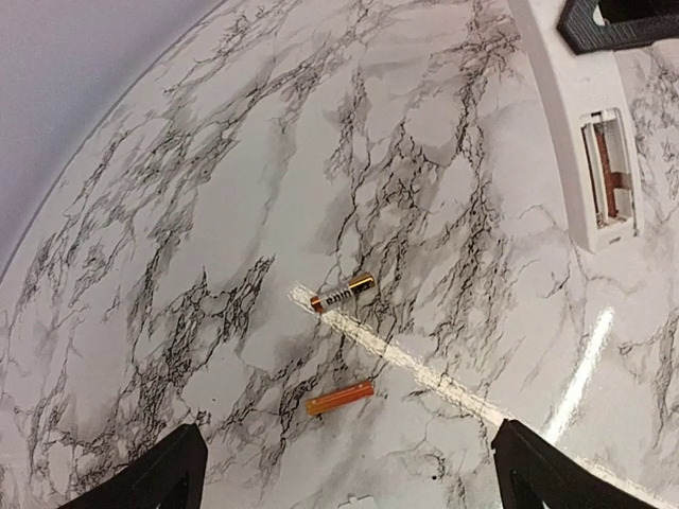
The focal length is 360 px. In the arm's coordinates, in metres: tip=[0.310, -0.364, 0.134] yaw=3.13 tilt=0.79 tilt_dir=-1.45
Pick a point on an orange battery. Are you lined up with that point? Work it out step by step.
Orange battery: at (347, 395)
Where the gripper would land if lowered straight down: (378, 416)
Offset right in the image ~ -0.017 m
Offset up in the image ~ 0.015 m
Image right, in the arm's axes = (cos(yaw), sin(yaw)) = (cos(3.13), sin(3.13)) = (-1.000, 0.012)
Image up, in the arm's axes = (-sin(yaw), cos(yaw)) = (-0.012, -1.000)
Move = offset right * image right + offset up * image up = -0.017 * (-1.000, 0.012) + 0.015 * (-0.012, -1.000) = (0.017, -0.015) m
Goal = tip + move = (0.310, -0.364) + (0.017, -0.015) = (0.327, -0.379) m
Length of the move = sqrt(0.017**2 + (-0.015)**2) = 0.023 m
Lined up (within 0.02 m)? 0.023 >= 0.02, so no
